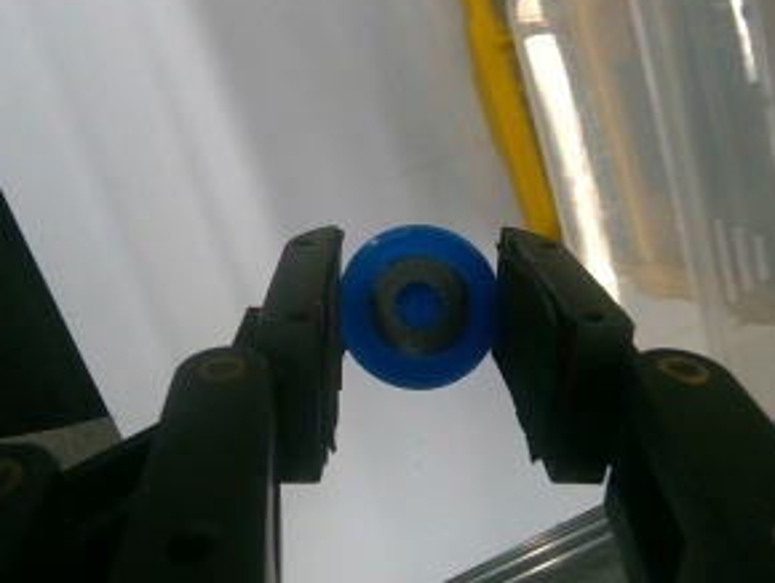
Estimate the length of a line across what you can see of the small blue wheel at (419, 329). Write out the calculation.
Actual size ≈ 2.9 cm
Endpoints: (419, 225), (419, 389)
Apparent size = 389 − 225 = 164 px
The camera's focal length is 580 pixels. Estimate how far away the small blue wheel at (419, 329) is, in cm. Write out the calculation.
Depth = focal length × actual size / apparent size = 580 × 2.9 / 164 = 10.3 cm
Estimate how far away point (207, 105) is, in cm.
33.7
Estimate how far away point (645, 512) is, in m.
0.07
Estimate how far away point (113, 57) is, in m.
0.32
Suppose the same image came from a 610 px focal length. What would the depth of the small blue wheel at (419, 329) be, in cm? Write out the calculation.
Depth = focal length × actual size / apparent size = 610 × 2.9 / 164 = 10.8 cm
